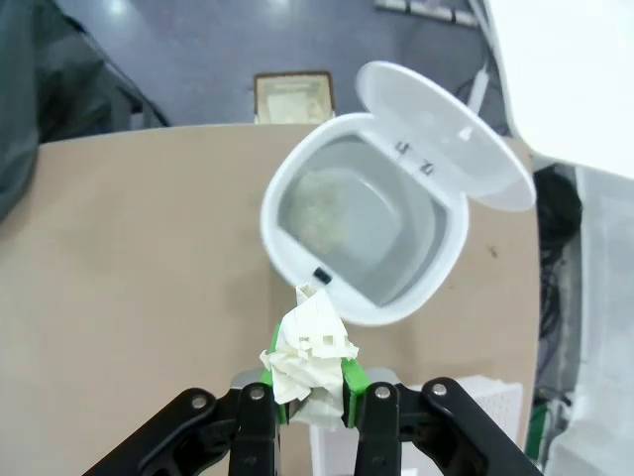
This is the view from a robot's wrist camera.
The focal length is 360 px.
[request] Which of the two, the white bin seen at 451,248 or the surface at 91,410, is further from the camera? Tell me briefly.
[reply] Farther: the surface at 91,410
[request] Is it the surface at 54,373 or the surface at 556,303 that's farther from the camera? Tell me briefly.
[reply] Probably the surface at 556,303.
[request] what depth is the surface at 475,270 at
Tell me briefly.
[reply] 0.379 m.
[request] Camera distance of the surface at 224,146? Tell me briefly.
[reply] Approximately 0.360 m.
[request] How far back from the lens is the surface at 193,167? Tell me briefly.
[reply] Somewhere near 0.355 m.
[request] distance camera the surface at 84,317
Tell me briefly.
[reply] 0.333 m from the camera.
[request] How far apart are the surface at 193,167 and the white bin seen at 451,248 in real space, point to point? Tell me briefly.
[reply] ~0.264 m
